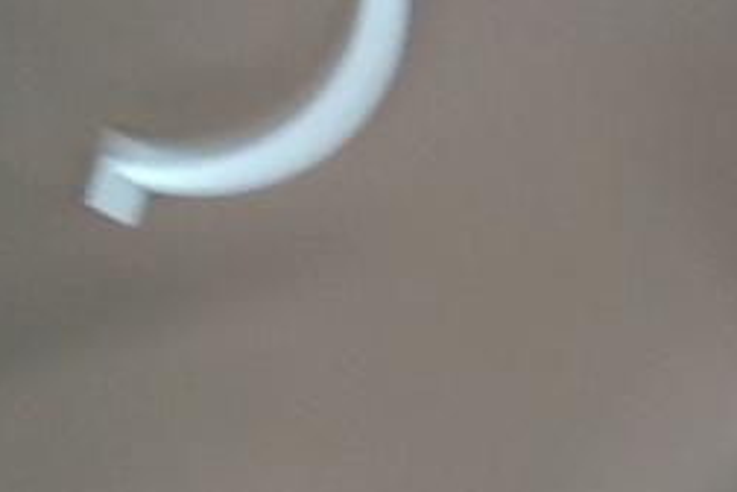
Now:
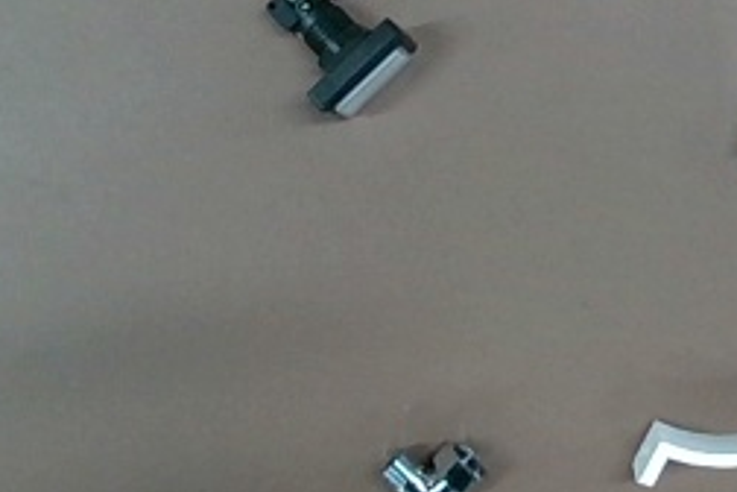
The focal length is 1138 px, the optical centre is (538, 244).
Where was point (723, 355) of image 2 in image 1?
[190, 51]
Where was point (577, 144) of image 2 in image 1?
out of view
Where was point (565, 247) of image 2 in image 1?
out of view
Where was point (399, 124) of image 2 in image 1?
out of view
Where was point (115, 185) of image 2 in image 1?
out of view
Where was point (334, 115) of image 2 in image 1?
out of view
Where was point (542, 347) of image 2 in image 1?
out of view
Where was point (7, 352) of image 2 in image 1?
out of view
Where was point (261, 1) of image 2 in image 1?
out of view
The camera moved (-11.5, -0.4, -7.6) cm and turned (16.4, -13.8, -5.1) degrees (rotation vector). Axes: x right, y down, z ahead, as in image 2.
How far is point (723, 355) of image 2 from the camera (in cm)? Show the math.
Match in image 1: (190, 51)
Lens distortion: small
Without the rotation = (190, 51) rotated by (-16.4, 13.8, 5.1) degrees = (481, 365)
Disparity in x = 481 - 723 = -242 px
Pixels from centre = 481 - 538 = -57 px
Depth = (focal length × move right - pixels from centre × move ahead) / disparity = (1138 × (-11.5) - (-57) × (-7.6)) / (-242) = (-13087 - 433.2) / (-242) = -13520.2 / (-242) = 55.9 cm
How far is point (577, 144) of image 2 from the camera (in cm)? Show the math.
Match in image 1: out of view, so can't triangulate
Depth ≈ 53.8 cm
